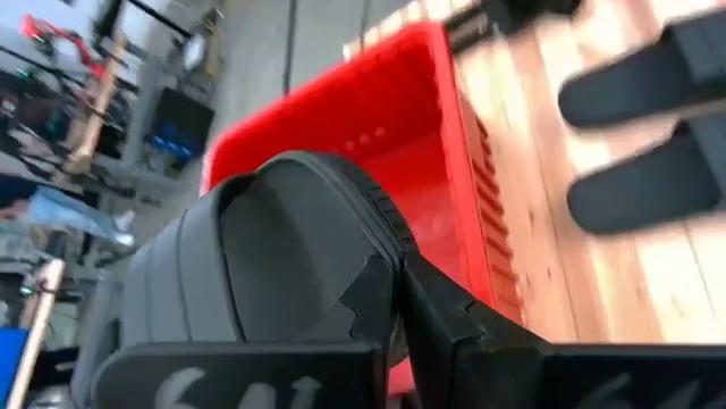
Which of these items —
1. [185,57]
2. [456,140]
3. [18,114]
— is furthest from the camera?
[185,57]

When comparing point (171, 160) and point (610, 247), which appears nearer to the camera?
point (610, 247)

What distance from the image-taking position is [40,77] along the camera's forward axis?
2.896m

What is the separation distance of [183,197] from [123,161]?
49.6 cm

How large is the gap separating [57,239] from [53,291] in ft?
4.741

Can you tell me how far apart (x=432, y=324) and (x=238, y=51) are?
374.7 centimetres

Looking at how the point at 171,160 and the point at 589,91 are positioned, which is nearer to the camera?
the point at 589,91

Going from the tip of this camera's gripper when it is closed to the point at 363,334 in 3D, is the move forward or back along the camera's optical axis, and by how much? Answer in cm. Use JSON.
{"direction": "back", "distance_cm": 4.8}

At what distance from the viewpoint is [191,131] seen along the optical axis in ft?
9.849

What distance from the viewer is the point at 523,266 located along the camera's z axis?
480 mm

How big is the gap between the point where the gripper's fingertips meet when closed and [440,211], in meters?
0.473

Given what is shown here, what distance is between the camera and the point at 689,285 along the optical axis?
36.7cm

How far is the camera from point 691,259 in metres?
0.372

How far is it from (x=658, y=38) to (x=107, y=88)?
3.324 meters

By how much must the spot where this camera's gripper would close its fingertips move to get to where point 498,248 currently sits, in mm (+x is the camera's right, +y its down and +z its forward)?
(147, 28, 325)

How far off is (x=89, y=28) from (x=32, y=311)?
2.469 meters

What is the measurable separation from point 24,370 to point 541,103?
2.547 metres

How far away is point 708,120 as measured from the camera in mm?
343

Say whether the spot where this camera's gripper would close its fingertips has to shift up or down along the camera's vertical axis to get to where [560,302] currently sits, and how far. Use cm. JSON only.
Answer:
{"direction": "down", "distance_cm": 9.4}

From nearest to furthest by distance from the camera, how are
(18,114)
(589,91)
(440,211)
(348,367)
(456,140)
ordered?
1. (348,367)
2. (456,140)
3. (589,91)
4. (440,211)
5. (18,114)

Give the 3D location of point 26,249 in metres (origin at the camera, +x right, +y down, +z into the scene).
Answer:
(-2.739, 0.329, 2.932)

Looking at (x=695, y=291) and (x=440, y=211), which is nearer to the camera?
(x=695, y=291)

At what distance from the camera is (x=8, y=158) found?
2.769 m

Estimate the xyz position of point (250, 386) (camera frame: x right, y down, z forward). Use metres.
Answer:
(-0.011, 0.017, 0.035)

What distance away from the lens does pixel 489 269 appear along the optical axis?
31.3 cm

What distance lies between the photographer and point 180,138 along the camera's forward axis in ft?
9.643

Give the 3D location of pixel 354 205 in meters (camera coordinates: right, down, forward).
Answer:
(-0.004, -0.001, 0.115)
